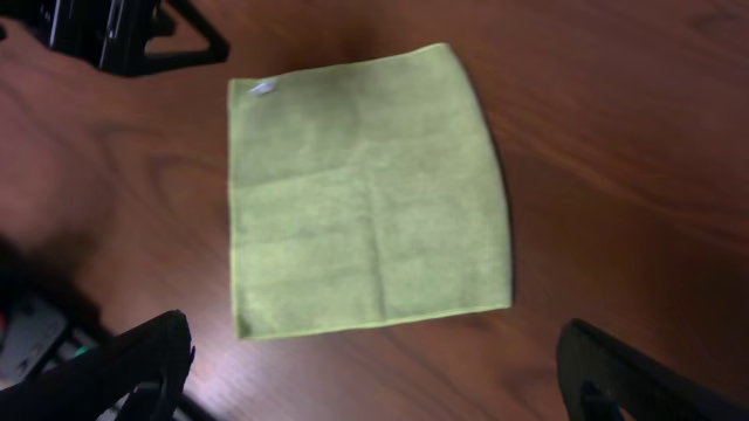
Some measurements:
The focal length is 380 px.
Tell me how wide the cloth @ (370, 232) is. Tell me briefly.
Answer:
Just about 29.0 centimetres.
